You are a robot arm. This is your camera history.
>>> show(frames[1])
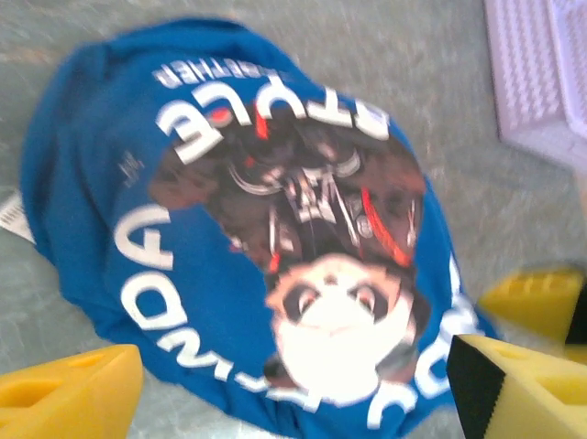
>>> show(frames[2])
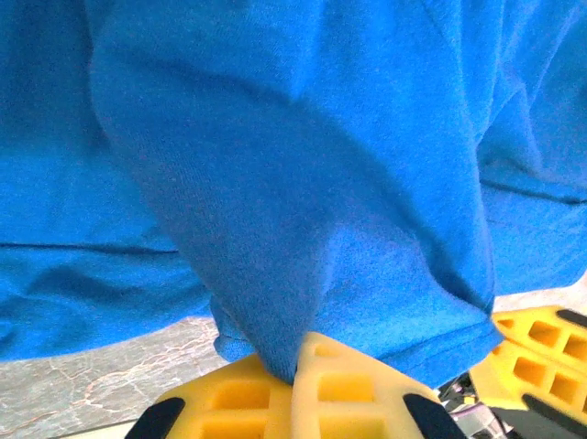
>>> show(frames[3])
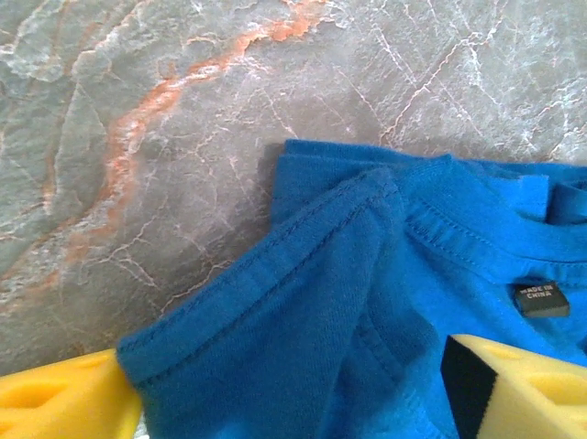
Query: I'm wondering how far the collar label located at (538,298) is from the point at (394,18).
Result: about 108 mm
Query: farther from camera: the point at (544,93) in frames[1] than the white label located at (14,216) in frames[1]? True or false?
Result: true
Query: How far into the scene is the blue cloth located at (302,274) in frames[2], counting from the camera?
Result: about 96 mm
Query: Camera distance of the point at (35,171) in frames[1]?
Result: about 194 mm
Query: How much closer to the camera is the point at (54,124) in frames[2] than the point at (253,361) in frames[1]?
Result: 78 mm
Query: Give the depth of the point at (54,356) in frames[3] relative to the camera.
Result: about 86 mm
